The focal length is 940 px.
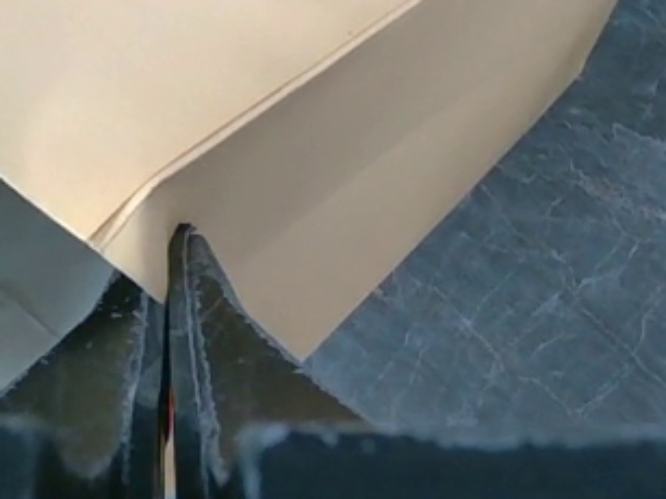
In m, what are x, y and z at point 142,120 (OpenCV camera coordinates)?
(-0.026, -0.017, 0.124)

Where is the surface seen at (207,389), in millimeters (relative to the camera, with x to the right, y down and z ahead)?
(-12, 13, 87)

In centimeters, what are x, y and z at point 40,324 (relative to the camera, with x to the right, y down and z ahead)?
(-7.8, 2.0, 24.3)

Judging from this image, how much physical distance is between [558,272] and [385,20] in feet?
0.733

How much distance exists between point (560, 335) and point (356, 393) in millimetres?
77

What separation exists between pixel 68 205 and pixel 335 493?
85 mm

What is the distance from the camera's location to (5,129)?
117mm

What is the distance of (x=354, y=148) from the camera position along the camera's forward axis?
0.171 metres

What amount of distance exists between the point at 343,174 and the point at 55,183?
0.071 meters

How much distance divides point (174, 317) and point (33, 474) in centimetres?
7.4

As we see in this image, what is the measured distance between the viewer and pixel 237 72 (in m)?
0.135

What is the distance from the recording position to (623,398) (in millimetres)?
351

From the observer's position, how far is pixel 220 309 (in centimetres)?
10.9

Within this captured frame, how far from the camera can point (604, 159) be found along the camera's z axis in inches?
14.18

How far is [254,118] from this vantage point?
0.130 metres

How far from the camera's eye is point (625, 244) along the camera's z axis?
14.02 inches

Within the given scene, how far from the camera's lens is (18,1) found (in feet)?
0.438

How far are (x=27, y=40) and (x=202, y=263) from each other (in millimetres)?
41
